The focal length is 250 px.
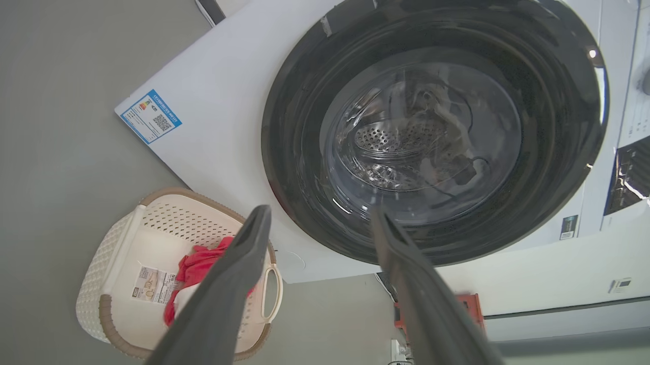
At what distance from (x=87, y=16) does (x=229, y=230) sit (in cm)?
50.5

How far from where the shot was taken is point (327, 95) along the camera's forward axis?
1.096 ft

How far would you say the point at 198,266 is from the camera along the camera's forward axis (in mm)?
448

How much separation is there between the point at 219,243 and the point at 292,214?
17.1 cm

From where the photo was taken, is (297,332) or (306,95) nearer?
(306,95)

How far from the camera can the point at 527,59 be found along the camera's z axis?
0.262m

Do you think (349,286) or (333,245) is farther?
(349,286)

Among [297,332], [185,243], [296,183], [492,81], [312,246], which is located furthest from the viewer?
[297,332]

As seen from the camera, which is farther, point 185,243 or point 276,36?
point 185,243

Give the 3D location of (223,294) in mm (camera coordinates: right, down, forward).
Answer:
(-28, 34, 68)

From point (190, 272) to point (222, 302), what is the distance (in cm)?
46.1

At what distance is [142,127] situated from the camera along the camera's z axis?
43.9cm

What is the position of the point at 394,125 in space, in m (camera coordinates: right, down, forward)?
(0.116, -0.080, 0.399)

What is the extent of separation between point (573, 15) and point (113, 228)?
0.639 metres

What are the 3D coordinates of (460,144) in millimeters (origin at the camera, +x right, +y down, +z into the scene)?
(224, -50, 395)

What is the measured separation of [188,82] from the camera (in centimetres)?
37.0

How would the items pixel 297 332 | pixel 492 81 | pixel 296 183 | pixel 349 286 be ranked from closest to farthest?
pixel 492 81 → pixel 296 183 → pixel 297 332 → pixel 349 286

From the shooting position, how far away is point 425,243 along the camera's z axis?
462mm

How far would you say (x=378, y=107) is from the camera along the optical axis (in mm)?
376

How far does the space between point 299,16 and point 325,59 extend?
5.9 centimetres

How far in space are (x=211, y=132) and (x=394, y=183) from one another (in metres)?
0.344

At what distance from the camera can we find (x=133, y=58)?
51.3 cm

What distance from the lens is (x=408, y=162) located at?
17.39 inches
